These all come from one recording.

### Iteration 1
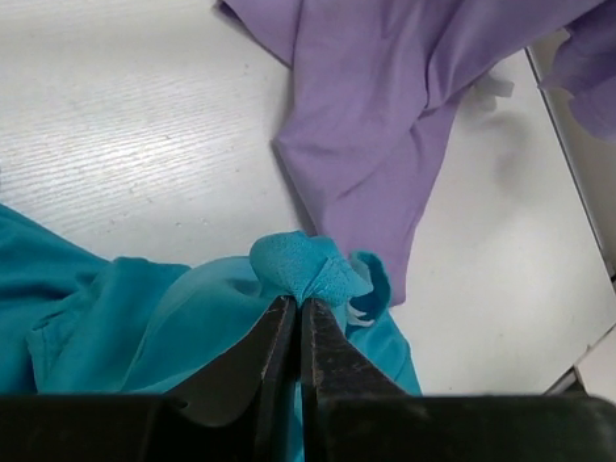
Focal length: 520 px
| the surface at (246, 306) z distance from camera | 0.165 m |
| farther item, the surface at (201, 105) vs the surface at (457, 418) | the surface at (201, 105) |
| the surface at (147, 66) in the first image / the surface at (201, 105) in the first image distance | 0.047 m |
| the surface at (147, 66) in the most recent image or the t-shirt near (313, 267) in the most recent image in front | the t-shirt near (313, 267) in the most recent image |

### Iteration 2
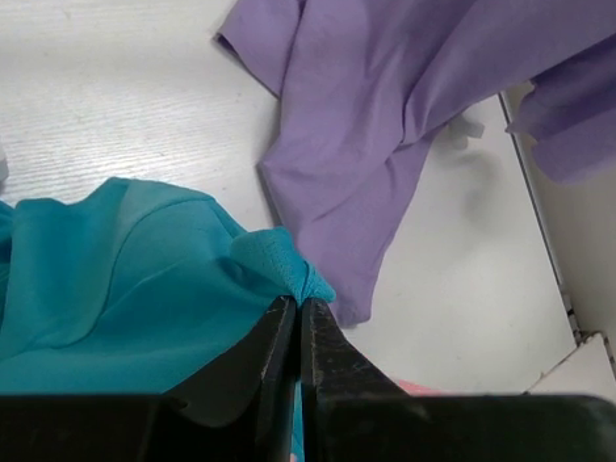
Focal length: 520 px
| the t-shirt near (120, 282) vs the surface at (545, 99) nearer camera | the t-shirt near (120, 282) |
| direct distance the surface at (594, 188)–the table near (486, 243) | 0.183 m |
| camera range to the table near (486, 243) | 0.617 m |
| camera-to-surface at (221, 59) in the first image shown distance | 0.413 m |
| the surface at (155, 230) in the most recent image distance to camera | 0.234 m |
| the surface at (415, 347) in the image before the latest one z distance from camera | 0.462 m |
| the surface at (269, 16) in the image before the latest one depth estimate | 0.435 m |
